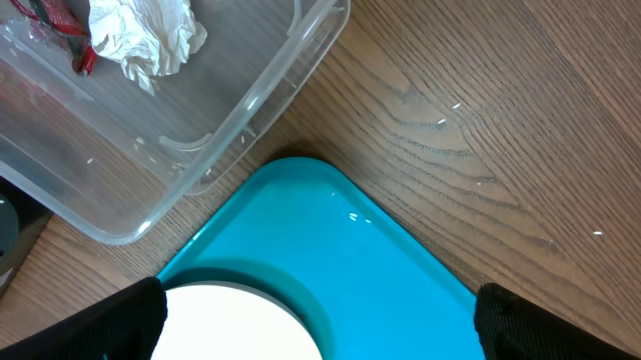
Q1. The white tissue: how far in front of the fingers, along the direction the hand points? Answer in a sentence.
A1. The approach-axis offset between the TCP and the white tissue is 135 millimetres.

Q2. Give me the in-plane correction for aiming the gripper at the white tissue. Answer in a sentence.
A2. Aligning the claw with the white tissue in the tool frame takes 101 millimetres to the left and 66 millimetres up.

